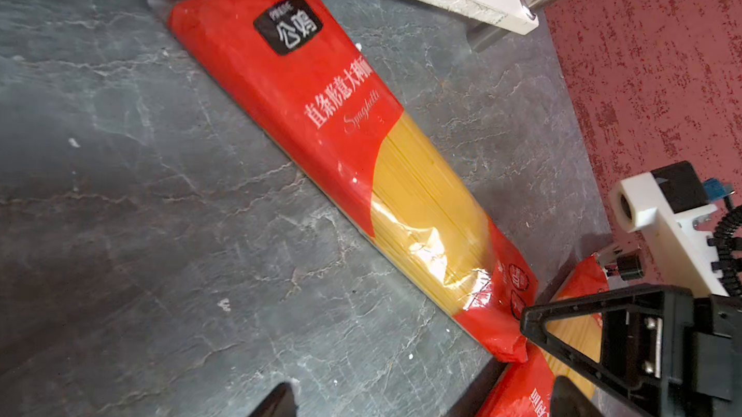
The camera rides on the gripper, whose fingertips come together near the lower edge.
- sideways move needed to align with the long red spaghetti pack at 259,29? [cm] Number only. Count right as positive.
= -7.7
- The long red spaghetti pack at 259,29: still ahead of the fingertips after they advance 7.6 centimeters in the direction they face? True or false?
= true
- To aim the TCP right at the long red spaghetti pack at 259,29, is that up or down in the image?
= up
